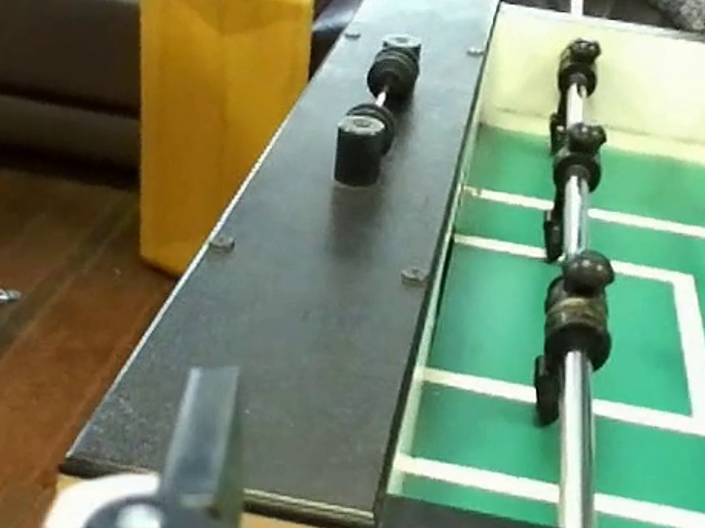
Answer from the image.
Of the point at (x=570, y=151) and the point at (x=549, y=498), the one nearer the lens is the point at (x=549, y=498).
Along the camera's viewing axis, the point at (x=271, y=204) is 616 mm out.
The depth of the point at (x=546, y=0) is 2878 mm.
